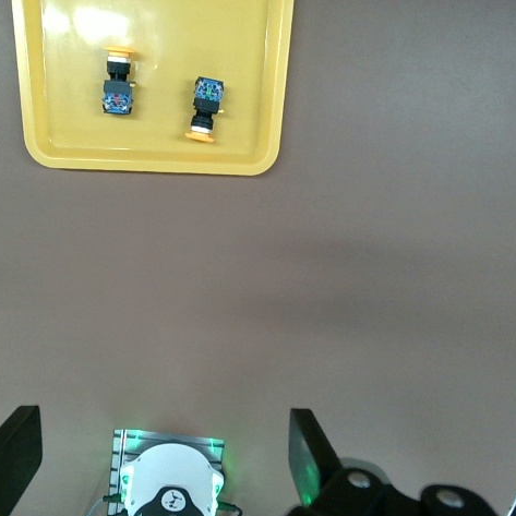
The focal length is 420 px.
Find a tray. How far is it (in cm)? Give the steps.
Location: (230, 40)
Edges: (20, 87), (284, 87)
Size in pixels = 284 - 20 = 264 px
Real size ~ 33.5 cm
Distance = focal length * real size / size in pixels = 420 * 33.5 / 264 = 53.3 cm
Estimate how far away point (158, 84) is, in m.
0.554
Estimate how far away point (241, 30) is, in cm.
53.4
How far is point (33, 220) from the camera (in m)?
0.611
